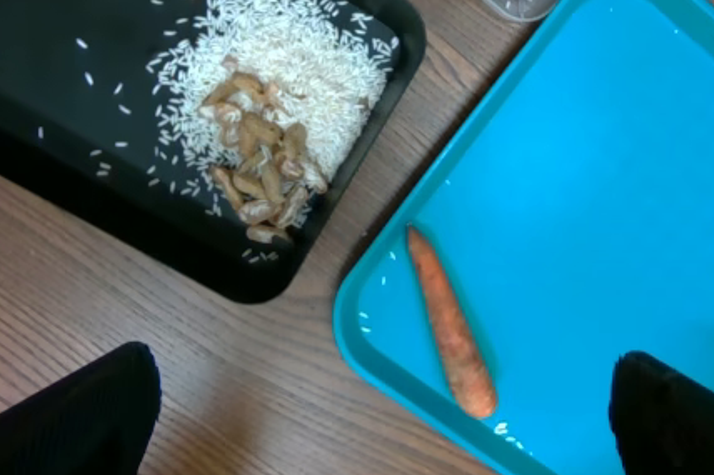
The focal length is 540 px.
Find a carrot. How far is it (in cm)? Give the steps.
Pixel: (472, 389)
Edge pixels: (407, 233), (485, 418)
Span in pixels = sqrt((485 - 407)^2 + (418 - 233)^2) = 201 px
Real span: about 12.1 cm
Depth = focal length * real span / span in pixels = 540 * 12.1 / 201 = 32.5 cm
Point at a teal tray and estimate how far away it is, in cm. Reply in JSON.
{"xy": [658, 207], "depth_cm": 34.3}
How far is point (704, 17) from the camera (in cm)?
31.7
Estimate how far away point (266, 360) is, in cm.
34.3
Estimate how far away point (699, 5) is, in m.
0.314
